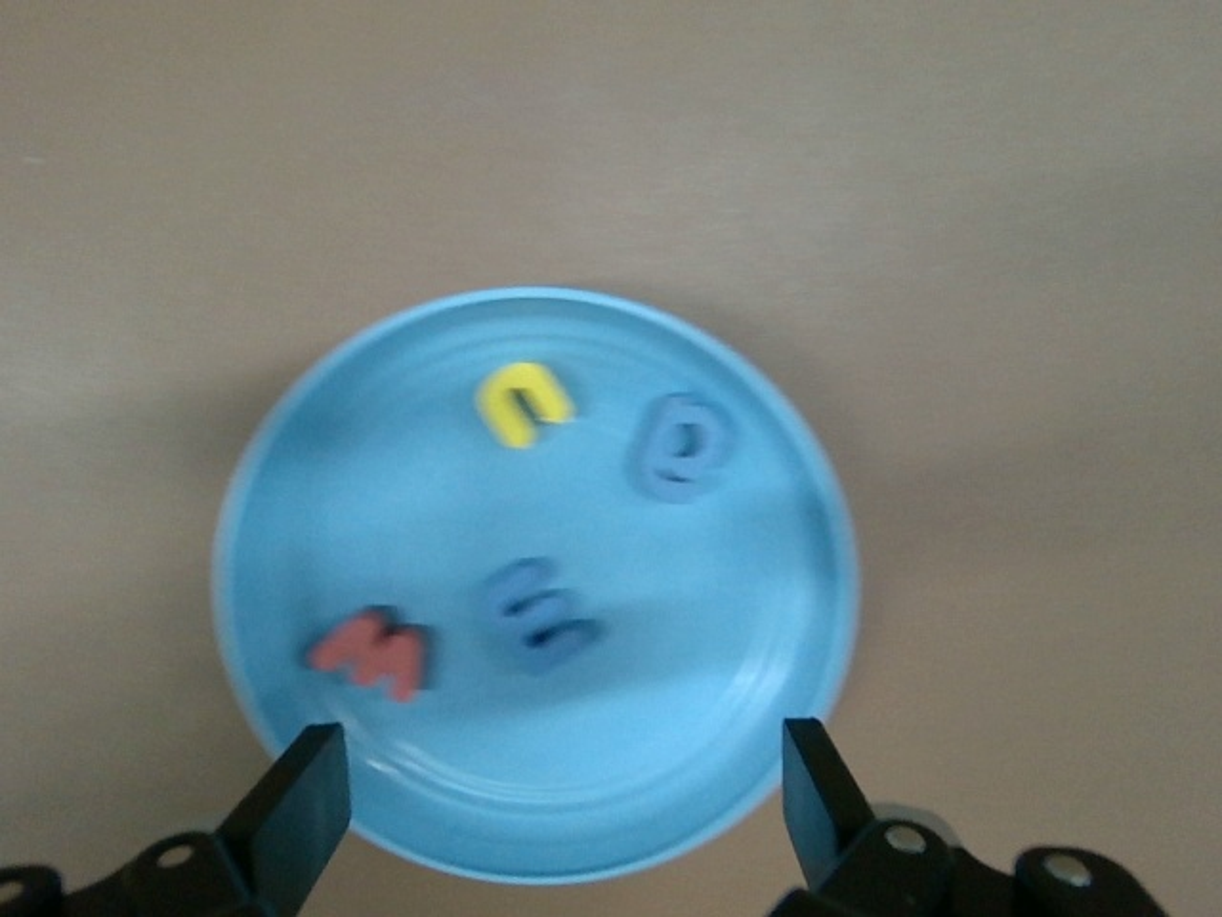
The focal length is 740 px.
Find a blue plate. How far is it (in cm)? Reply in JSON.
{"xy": [384, 497], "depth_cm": 24.2}
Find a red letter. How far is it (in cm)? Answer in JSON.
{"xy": [373, 656], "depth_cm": 24.7}
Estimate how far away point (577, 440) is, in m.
0.24
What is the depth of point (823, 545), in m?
0.23
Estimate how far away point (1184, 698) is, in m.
0.27
